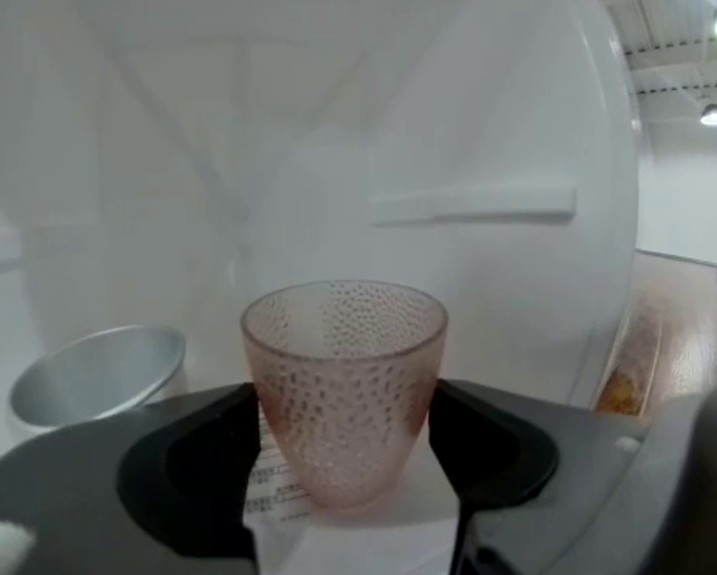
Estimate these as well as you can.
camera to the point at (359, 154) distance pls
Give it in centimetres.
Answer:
Roughly 17.1 centimetres
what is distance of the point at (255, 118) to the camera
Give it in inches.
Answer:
Roughly 5.2 inches
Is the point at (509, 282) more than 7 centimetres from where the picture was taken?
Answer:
Yes
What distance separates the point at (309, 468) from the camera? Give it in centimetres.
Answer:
Roughly 7.3 centimetres
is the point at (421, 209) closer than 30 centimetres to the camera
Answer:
Yes
